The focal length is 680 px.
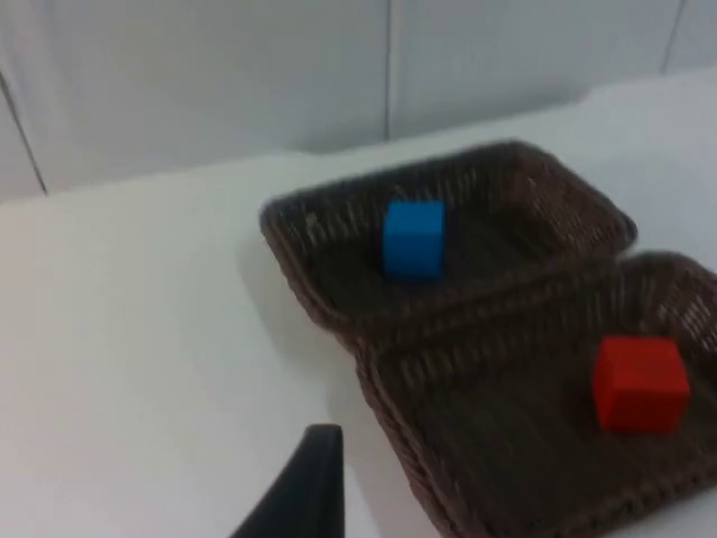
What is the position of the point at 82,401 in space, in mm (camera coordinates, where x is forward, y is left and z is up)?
(539, 218, -93)

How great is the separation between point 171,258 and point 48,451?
22.4 cm

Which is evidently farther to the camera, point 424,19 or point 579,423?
point 424,19

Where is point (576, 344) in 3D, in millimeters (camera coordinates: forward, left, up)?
(559, -173, -51)

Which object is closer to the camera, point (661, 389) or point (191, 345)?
point (661, 389)

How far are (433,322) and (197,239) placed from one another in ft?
0.959

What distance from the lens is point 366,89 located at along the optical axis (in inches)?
31.70

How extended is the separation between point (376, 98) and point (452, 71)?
0.321 ft

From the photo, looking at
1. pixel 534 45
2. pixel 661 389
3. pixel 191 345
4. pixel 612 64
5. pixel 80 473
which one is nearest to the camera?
pixel 661 389

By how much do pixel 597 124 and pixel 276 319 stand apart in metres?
0.493

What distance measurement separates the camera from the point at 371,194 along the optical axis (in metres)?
0.647

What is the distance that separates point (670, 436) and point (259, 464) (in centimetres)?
29.4

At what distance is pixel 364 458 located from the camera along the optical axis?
1.622 feet

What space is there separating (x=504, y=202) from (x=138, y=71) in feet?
1.293

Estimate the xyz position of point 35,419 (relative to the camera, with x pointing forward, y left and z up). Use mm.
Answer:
(527, 249, -105)

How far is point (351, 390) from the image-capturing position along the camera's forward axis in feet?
1.776

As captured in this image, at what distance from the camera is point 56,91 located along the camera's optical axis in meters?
0.688

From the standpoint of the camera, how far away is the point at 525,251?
2.108ft

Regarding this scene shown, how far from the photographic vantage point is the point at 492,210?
0.693 meters

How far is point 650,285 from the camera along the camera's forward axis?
1.847 feet

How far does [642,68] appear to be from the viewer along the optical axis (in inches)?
36.62

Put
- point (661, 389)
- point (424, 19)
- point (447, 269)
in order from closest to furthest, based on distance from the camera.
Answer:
point (661, 389) → point (447, 269) → point (424, 19)
